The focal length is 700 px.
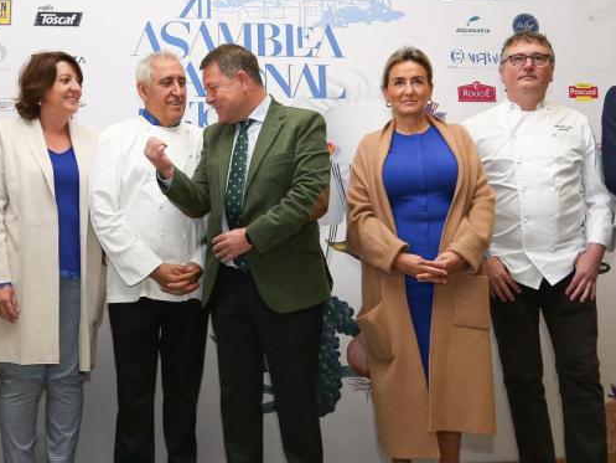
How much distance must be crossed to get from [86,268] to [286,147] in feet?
2.83

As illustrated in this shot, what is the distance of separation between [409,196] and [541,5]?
1.63m

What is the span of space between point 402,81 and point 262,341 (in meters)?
1.03

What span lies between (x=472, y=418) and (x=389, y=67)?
4.08 feet

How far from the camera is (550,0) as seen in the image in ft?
11.6

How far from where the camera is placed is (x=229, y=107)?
237 centimetres

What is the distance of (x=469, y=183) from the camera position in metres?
2.47

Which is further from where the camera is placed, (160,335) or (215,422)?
(215,422)

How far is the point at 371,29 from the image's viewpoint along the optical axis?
334cm

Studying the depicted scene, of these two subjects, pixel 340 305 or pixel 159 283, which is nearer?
pixel 159 283

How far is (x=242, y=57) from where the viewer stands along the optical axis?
2.37 m

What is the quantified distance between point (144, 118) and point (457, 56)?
1.62 metres

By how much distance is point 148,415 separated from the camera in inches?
96.7

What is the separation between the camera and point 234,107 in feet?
7.79

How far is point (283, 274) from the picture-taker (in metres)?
2.30

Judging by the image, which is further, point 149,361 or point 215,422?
point 215,422

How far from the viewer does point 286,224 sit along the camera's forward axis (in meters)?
2.22

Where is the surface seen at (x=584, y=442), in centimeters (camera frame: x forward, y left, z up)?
(262, -99, -76)

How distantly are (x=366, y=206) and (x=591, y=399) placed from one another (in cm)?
108

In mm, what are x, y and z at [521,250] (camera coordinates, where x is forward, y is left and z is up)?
(2644, -771, -69)

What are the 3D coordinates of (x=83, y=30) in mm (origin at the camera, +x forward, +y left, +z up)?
(3101, 1019, 911)
